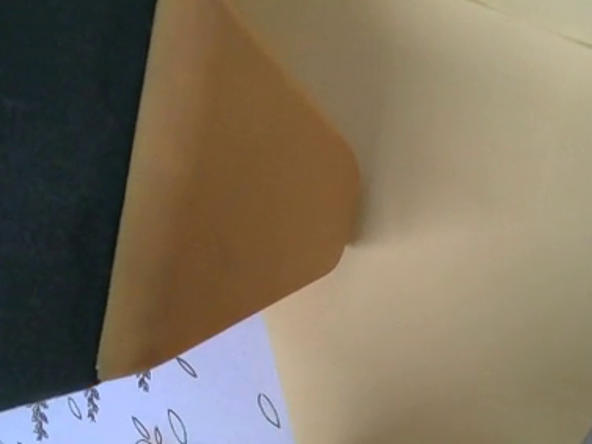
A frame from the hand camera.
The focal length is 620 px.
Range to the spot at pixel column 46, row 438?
I'd say 13.3 centimeters.

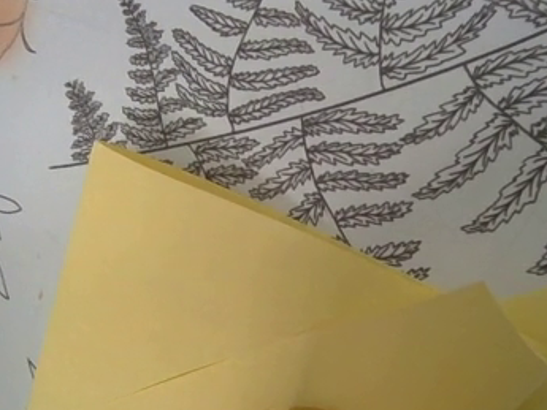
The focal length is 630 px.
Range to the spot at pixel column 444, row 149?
I'd say 8.4 centimeters.

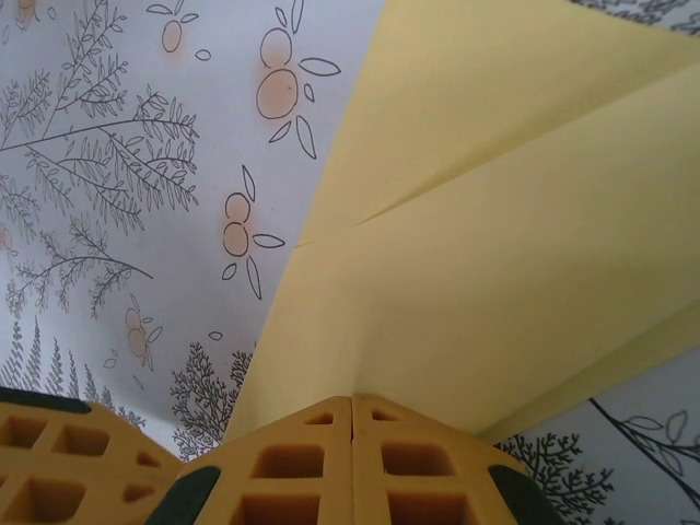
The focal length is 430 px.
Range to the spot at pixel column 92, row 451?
I'd say 9.9 centimeters.

